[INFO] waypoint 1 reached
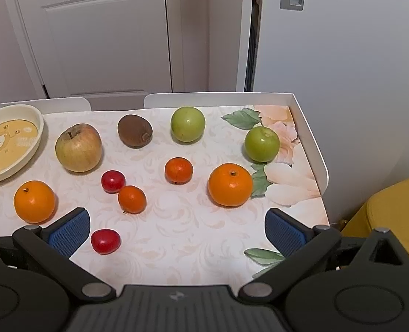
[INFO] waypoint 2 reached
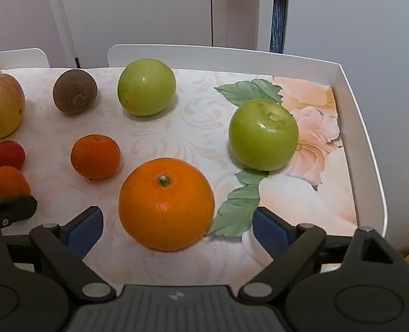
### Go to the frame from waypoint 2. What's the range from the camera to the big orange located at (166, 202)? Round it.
Roughly 6 in

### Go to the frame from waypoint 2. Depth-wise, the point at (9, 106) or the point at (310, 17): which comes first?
The point at (9, 106)

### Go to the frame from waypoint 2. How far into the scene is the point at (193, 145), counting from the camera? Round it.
Roughly 9 in

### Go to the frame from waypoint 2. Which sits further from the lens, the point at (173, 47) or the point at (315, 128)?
The point at (173, 47)

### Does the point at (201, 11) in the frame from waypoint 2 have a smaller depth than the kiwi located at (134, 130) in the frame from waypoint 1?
No

